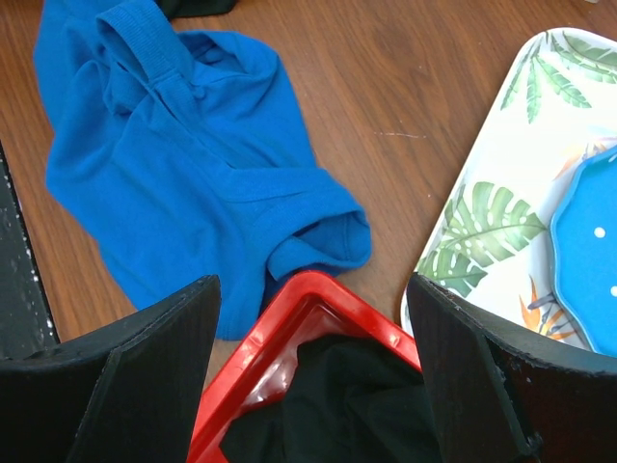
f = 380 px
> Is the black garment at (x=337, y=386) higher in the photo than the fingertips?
No.
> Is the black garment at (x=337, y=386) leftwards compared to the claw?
no
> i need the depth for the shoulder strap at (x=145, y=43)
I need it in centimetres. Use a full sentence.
The camera is separated from the shoulder strap at (x=145, y=43) by 27.8 centimeters.
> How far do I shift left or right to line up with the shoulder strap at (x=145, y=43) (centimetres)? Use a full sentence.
Compared with the fingertips, the shoulder strap at (x=145, y=43) sits off to the side by 12.6 centimeters left.
